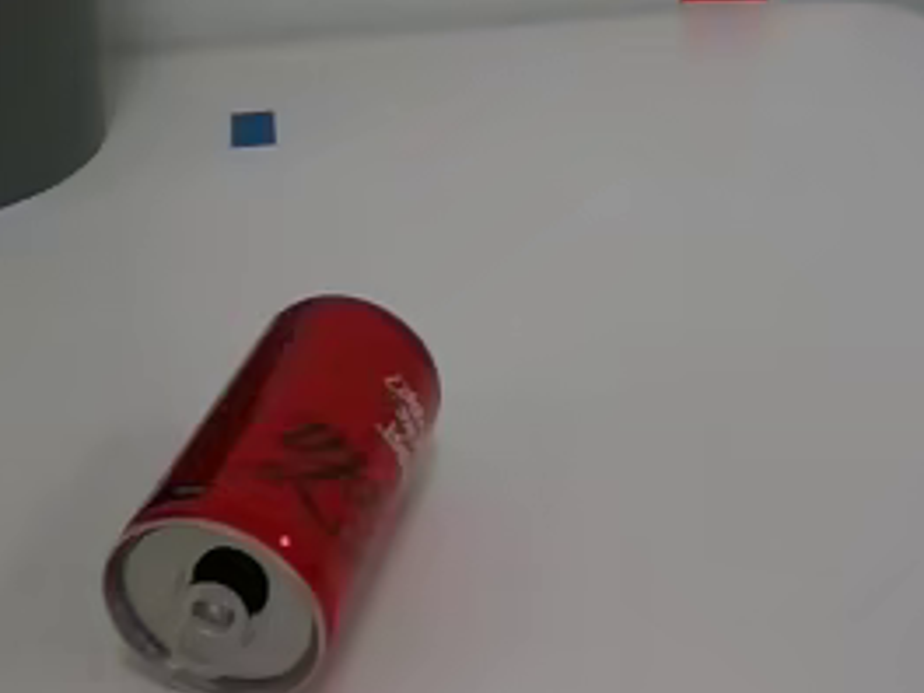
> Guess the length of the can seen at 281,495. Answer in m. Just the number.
0.111
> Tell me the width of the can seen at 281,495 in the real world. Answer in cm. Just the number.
5.2
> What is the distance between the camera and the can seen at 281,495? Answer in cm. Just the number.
29.9
